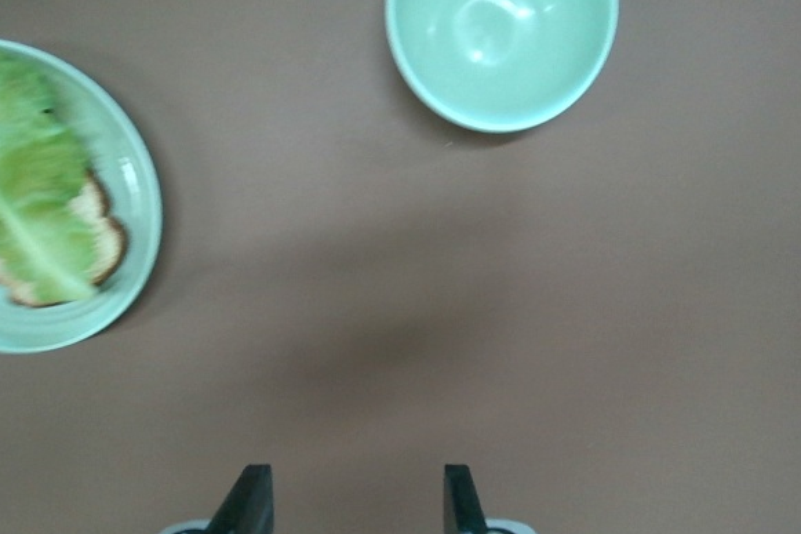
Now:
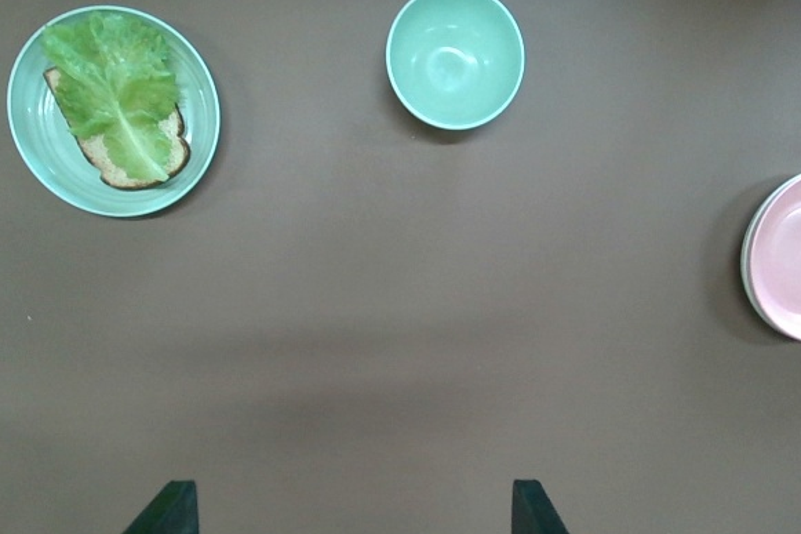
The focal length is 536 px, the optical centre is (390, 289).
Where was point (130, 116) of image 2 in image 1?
[20, 206]
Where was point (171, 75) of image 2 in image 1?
[66, 129]
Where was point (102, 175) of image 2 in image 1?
[11, 294]
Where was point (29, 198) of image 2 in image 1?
out of view
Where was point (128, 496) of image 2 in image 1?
out of view
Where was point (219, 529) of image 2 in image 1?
out of view
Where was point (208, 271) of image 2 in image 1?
[194, 390]
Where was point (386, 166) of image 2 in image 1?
[416, 195]
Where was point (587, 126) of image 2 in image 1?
[712, 73]
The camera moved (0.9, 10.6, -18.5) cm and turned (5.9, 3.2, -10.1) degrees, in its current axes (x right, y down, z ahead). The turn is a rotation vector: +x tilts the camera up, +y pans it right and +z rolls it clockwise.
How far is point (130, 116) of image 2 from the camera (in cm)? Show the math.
Match in image 1: (20, 206)
Lens distortion: small
With the camera's turn undone = (20, 206) rotated by (-5.9, -3.2, 10.1) degrees = (-3, 192)
Parallax in x = -3 - 130 = -133 px
Pixels from centre = -3 - 390 = -393 px
Depth = (focal length * move right - pixels from centre * move ahead) / parallax = (536 * 0.9 - (-393) * (-18.5)) / (-133) = (482.4 - 7270.5) / (-133) = -6788.1 / (-133) = 51.0 cm
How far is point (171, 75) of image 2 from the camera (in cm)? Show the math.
Match in image 1: (66, 129)
Lens distortion: small
With the camera's turn undone = (66, 129) rotated by (-5.9, -3.2, 10.1) degrees = (64, 126)
Parallax in x = 64 - 171 = -107 px
Pixels from centre = 64 - 390 = -326 px
Depth = (focal length * move right - pixels from centre * move ahead) / parallax = (536 * 0.9 - (-326) * (-18.5)) / (-107) = (482.4 - 6031) / (-107) = -5548.6 / (-107) = 51.9 cm
